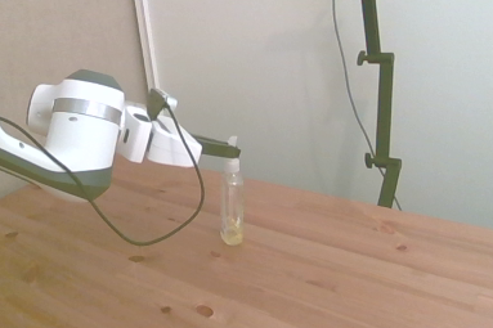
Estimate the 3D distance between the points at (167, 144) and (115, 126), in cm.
8.9
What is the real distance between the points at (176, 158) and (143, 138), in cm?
5.8
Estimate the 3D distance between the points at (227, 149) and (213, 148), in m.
0.028
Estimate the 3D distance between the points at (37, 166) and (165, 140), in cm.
19.7
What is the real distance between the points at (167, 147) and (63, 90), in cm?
17.2
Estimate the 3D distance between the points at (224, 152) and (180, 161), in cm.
13.1
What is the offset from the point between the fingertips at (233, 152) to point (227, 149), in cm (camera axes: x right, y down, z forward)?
-1.3, -0.6, -1.6
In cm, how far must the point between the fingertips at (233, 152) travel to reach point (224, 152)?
2.4
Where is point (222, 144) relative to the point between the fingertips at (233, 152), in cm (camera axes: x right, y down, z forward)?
-2.2, -1.6, -2.2
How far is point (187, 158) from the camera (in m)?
0.749
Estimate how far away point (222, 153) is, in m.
0.855
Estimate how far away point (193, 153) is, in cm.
74.9
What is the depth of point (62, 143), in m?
0.665
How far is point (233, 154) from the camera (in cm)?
86.5
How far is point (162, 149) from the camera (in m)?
0.743
